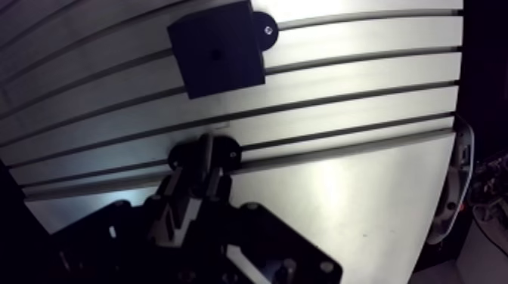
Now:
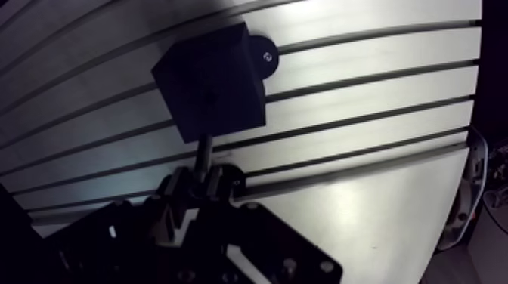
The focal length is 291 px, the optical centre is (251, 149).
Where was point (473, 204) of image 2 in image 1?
[461, 193]
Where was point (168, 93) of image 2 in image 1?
[179, 49]
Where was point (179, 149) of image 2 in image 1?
[181, 119]
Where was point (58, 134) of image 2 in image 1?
[63, 102]
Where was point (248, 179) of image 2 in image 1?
[243, 153]
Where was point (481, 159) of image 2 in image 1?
[467, 146]
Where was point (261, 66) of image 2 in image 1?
[263, 37]
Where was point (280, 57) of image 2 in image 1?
[280, 32]
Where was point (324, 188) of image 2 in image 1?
[316, 165]
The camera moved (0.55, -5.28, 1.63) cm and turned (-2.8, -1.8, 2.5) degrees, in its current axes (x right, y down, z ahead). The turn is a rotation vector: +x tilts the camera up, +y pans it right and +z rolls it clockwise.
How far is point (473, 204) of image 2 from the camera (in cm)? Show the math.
In image 1: (461, 193)
Lens distortion: too large to triangulate
Depth ≈ 37.3 cm
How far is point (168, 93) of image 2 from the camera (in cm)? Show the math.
In image 1: (179, 49)
Lens distortion: too large to triangulate
Depth ≈ 22.1 cm
